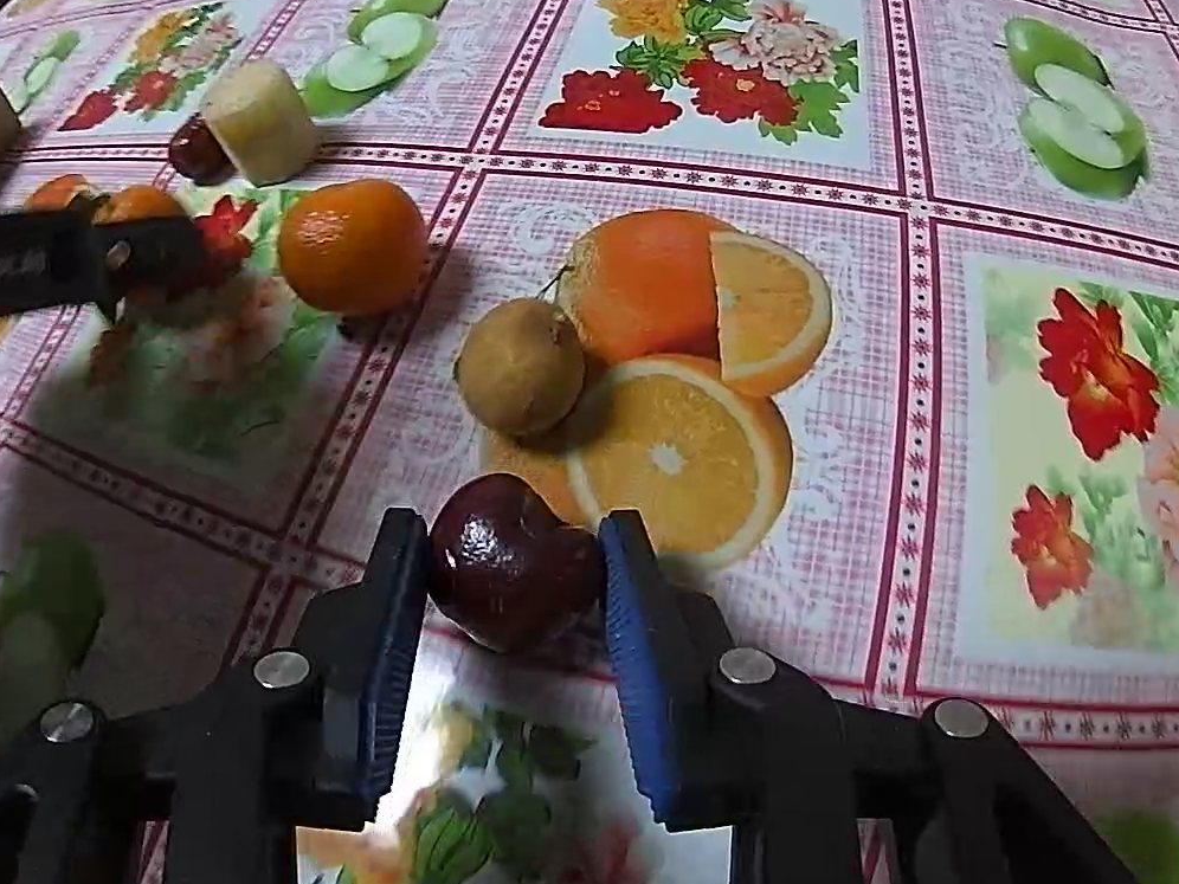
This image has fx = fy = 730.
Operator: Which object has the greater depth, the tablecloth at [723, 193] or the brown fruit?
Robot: Comparing how far the tablecloth and the brown fruit are from the camera, the farther is the tablecloth.
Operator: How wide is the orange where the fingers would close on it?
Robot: The estimated width of the orange is 0.037 m.
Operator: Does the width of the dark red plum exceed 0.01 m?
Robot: yes
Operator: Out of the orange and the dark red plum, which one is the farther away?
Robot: Between the orange and the dark red plum, the more distant from the lens is the orange.
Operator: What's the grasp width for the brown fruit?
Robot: In reality, the brown fruit is 0.026 m wide.
